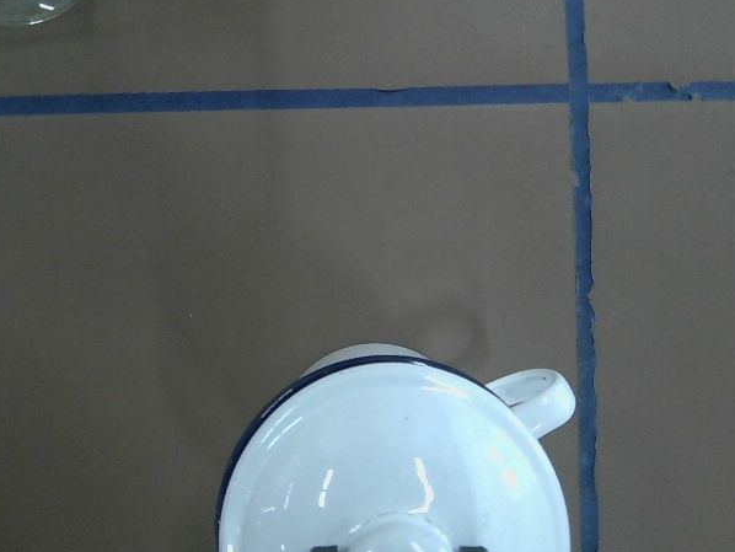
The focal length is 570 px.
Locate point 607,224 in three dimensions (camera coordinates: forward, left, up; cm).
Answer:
(29.0, -12.1, 2.6)

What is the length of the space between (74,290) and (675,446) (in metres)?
0.312

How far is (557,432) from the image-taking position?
29.0cm

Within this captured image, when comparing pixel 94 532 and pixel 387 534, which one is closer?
pixel 387 534

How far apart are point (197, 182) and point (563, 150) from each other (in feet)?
0.607

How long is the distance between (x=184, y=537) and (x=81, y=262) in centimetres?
14.7

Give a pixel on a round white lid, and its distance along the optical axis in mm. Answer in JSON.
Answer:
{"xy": [377, 460], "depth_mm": 160}

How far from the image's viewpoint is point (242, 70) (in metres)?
0.286

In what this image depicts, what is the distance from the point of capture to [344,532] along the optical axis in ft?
0.512

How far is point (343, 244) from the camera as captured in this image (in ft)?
0.941

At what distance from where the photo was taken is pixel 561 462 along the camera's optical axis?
0.290 metres

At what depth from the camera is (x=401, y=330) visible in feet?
0.943

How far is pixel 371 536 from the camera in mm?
150

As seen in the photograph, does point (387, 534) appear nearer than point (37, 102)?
Yes

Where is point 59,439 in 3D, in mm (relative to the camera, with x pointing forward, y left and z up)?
(283, 153, -82)

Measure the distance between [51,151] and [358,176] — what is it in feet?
0.506

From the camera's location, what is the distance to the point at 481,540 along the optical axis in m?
0.159
